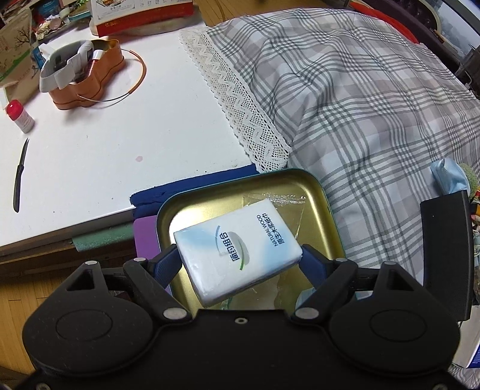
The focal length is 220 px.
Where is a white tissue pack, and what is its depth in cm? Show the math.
Position in the image: (230, 252)
Endpoints: (187, 271), (289, 229)
Apparent size = sqrt((289 - 187)**2 + (271 - 229)**2) = 110 px
True size ~ 6.4 cm
Distance = focal length * true size / apparent size = 220 * 6.4 / 110 = 12.8 cm
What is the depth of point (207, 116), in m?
0.340
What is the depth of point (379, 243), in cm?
22.5
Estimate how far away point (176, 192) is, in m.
0.288
